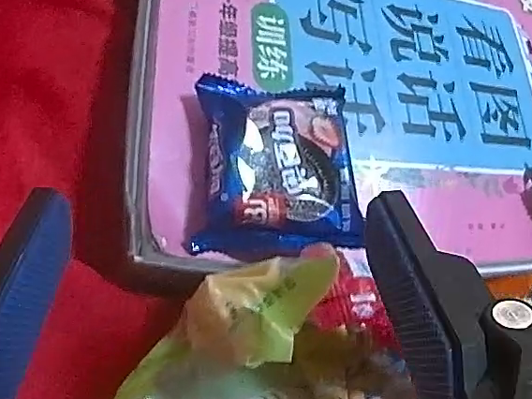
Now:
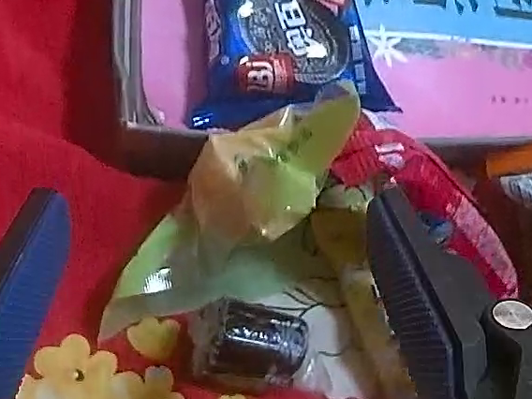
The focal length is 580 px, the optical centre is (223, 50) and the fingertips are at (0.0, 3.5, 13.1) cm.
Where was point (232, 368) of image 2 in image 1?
out of view
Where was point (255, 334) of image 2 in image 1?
out of view
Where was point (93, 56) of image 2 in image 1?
[103, 183]
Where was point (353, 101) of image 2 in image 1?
[335, 267]
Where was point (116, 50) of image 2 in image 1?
[127, 189]
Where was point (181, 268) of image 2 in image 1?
[172, 379]
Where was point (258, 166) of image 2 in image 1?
[246, 315]
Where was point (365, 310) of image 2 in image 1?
out of view
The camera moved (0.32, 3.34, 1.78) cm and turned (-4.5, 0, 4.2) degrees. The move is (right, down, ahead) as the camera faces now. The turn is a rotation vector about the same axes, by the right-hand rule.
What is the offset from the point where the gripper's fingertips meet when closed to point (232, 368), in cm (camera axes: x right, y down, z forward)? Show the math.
Match in image 1: out of view, so can't triangulate
Estimated depth ≈ 15.3 cm
Right of the camera ≈ 0.3 cm
Down from the camera ≈ 9.4 cm
From the fingertips = (right, down, depth) - fingertips = (0.3, 9.4, 15.3) - (0.0, 3.5, 13.1) = (0.3, 5.9, 2.2) cm
Between the fingers? no
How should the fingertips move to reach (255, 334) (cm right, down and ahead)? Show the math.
Match in image 1: out of view, so can't triangulate
Estimated depth ≈ 15.6 cm
Right of the camera ≈ 0.9 cm
Down from the camera ≈ 8.4 cm
From the fingertips = (right, down, depth) - fingertips = (0.9, 8.4, 15.6) - (0.0, 3.5, 13.1) = (0.9, 4.9, 2.5) cm
Between the fingers? no
